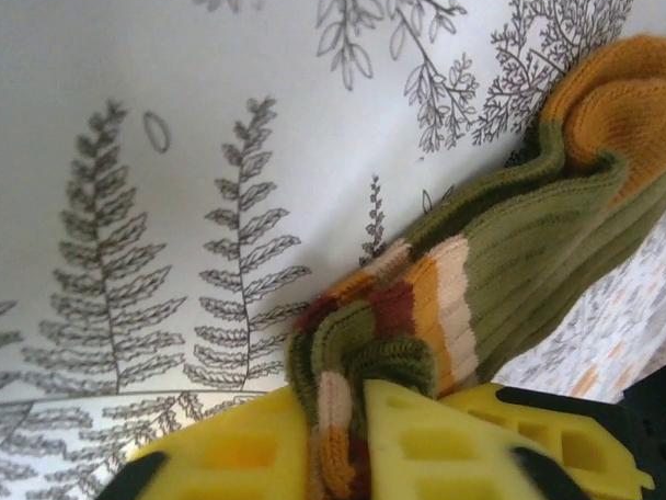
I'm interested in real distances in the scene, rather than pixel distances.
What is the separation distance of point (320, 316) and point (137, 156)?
47 mm

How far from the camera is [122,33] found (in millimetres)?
46

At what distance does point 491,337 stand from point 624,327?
289mm

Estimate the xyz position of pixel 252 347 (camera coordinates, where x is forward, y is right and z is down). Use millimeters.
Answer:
(82, -15, 19)

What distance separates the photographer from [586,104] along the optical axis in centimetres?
10.4

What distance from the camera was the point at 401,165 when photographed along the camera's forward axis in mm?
83

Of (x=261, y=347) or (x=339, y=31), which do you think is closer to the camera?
(x=339, y=31)

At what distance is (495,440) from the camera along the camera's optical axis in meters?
0.07

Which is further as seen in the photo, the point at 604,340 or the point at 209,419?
the point at 604,340

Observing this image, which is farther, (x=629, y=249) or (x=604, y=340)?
(x=604, y=340)

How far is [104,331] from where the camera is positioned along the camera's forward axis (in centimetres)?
6.1

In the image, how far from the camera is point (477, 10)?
7.6 centimetres

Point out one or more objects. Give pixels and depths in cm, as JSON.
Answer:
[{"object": "olive green sock", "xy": [547, 225], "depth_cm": 10.5}]

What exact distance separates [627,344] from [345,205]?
433mm

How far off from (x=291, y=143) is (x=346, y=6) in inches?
0.82

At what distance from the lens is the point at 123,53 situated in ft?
0.15

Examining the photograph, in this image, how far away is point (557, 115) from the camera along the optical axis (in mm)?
103

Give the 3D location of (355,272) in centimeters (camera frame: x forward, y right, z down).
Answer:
(9.1, 0.5, 0.5)
